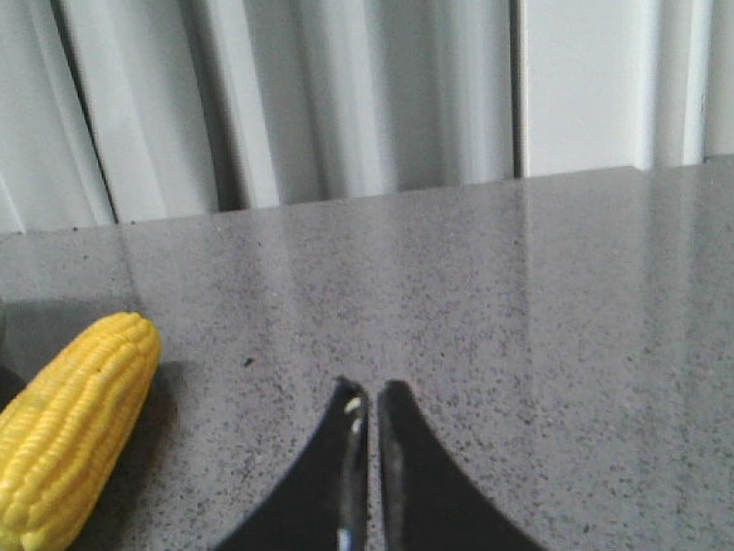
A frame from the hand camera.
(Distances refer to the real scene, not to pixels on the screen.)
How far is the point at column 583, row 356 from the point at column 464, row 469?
10.6 centimeters

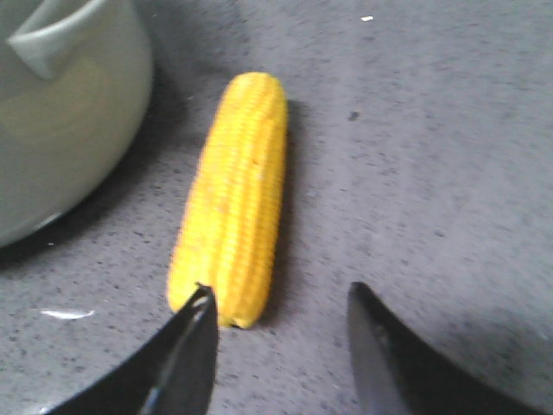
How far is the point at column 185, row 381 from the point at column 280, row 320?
15.5 centimeters

